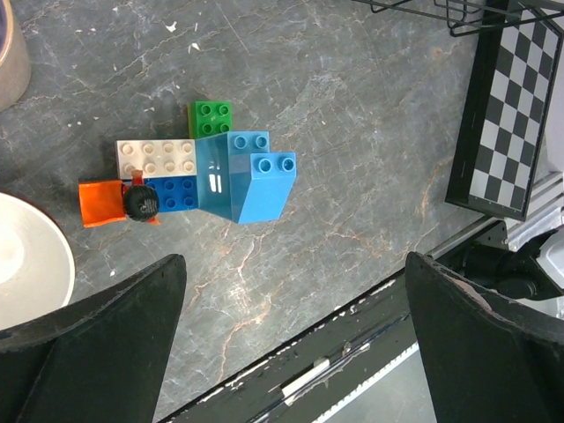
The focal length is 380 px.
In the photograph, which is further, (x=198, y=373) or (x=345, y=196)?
(x=345, y=196)

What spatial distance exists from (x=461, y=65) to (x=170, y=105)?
1.373 ft

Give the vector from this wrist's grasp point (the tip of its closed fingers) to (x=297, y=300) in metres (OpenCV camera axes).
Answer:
(0.014, 0.085, 0.298)

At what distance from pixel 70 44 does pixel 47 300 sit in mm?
201

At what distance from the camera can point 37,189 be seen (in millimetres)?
313

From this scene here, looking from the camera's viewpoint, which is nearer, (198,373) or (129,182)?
(129,182)

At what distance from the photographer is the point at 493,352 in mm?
79

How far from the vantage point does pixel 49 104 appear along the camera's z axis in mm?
310

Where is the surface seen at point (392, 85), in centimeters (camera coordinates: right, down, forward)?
(14.1, -16.0, 47.9)

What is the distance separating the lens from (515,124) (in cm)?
55.2

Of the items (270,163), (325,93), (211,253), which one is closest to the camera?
(270,163)

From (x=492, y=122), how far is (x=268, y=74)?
1.110 feet

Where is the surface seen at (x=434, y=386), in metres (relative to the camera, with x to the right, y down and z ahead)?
(0.047, 0.054, 0.114)

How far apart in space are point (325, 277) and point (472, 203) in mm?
245

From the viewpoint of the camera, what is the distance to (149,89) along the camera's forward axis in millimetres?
344

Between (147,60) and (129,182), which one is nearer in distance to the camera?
(129,182)

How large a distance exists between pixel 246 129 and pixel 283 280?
17.2 centimetres

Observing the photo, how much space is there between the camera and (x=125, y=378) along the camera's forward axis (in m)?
0.098

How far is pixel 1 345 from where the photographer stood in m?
0.068

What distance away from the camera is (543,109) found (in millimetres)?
584

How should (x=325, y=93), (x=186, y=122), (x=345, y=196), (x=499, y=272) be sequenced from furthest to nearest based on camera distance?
(x=499, y=272) > (x=345, y=196) > (x=325, y=93) > (x=186, y=122)

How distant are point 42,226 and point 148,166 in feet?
0.300

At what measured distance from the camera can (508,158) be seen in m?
0.553

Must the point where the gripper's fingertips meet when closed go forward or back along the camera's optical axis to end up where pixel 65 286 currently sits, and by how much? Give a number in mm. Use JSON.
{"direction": "forward", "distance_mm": 111}

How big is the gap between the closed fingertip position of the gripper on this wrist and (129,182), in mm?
217

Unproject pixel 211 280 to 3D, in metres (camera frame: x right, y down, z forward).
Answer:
(-0.071, 0.071, 0.393)

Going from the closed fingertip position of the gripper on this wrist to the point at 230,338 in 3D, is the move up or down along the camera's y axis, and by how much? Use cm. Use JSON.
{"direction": "down", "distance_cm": 11.8}
